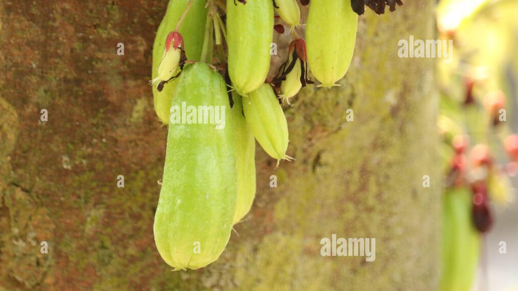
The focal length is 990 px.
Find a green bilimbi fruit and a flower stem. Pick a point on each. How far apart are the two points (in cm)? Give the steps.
Green bilimbi fruit: pixel (197, 174), depth ~ 30.5 cm
Flower stem: pixel (210, 8), depth ~ 31.9 cm
Gap in the image plane ~ 5.3 cm
Depth gap = 31.9 - 30.5 = 1.4 cm
Straight-line distance = sqrt(gap in the image plane**2 + depth gap**2) = sqrt(5.3**2 + 1.4**2) = 5.5 cm
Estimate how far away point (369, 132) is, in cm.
42.2
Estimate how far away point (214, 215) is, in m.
0.303
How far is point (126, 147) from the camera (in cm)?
37.5
